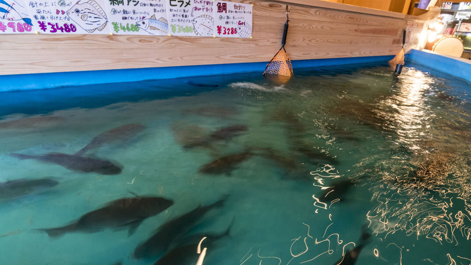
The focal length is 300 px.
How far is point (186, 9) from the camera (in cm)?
145.0
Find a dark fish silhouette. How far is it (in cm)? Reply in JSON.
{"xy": [115, 215], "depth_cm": 80.9}
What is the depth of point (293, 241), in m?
0.786
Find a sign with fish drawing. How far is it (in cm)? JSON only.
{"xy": [65, 7], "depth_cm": 120.2}
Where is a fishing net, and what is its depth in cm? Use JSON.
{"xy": [281, 60], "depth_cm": 187.7}
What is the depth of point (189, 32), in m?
1.496
